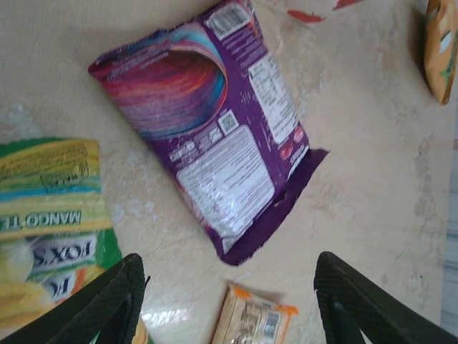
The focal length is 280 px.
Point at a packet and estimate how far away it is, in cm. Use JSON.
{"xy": [199, 87], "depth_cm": 16.4}
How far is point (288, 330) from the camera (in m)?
0.27
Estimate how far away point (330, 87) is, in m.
0.31
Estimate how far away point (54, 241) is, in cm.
11.7
